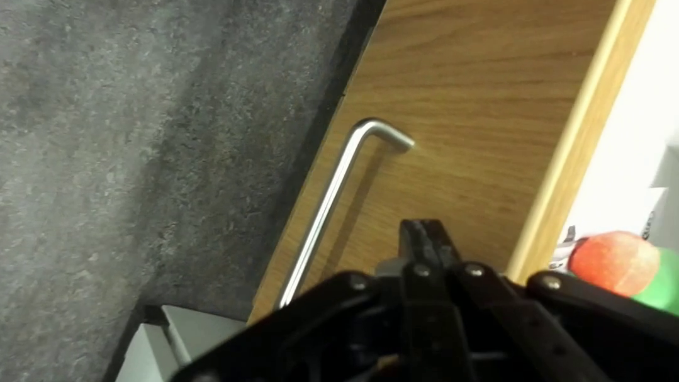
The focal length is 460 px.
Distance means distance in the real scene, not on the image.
What's the distance between the spot at column 279, row 21 and the spot at column 260, row 140?
roughly 247 mm
What is the distance between the spot at column 126, row 108 and the spot at column 207, row 14, measured point to point?
roughly 235 mm
Need to know the nearer one: the spot at column 280, row 198 or the spot at column 410, row 280.
the spot at column 410, row 280
